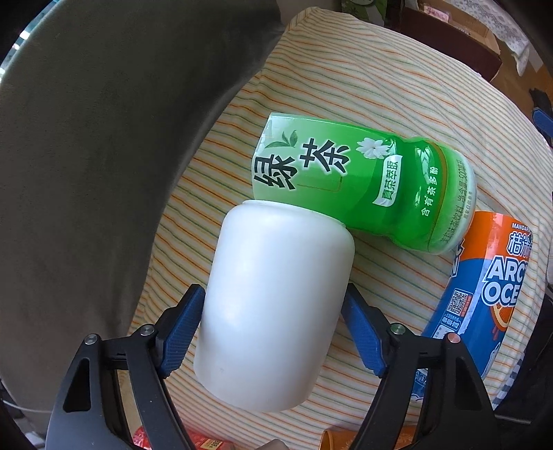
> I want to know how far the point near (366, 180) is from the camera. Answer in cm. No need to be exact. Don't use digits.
Seven centimetres
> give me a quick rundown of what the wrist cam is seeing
A smooth white rounded container sits between two black gripper fingers with blue pads, over a striped cloth surface. A green bottle with Chinese lettering lies just behind it, and a blue and orange package is off to the right. A dark grey surface fills the upper left, and there's some clutter at the top right and along the bottom edge.
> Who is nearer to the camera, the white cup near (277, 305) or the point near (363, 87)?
The white cup
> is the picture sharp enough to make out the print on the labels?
Yes, the larger print on the labels is clear enough to read.
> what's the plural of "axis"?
It's "axes".
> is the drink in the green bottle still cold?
Can't tell temperature from a photo.
